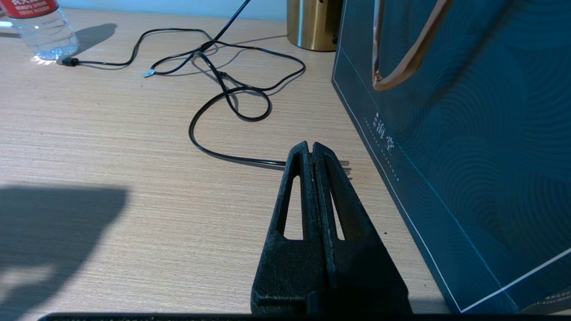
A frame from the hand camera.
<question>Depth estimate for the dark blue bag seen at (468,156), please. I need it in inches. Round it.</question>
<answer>7 in.</answer>
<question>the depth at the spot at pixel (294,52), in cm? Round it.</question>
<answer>46 cm.</answer>
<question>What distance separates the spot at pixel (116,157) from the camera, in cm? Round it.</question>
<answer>31 cm.</answer>
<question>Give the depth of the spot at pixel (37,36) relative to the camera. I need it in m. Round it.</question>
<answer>0.41 m.</answer>
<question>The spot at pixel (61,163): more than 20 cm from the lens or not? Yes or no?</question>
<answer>Yes.</answer>
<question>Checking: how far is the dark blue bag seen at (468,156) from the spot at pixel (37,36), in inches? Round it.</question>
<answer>21 in.</answer>
